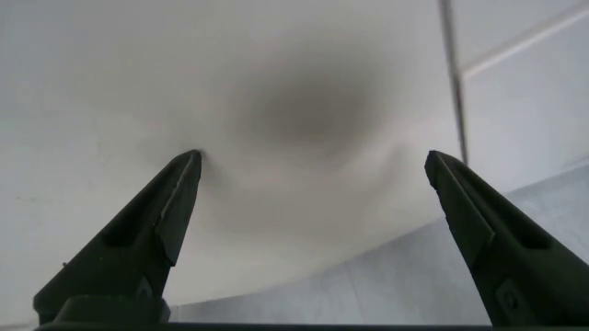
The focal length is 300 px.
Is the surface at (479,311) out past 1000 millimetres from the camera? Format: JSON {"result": false}
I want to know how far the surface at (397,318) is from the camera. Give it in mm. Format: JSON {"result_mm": 586}
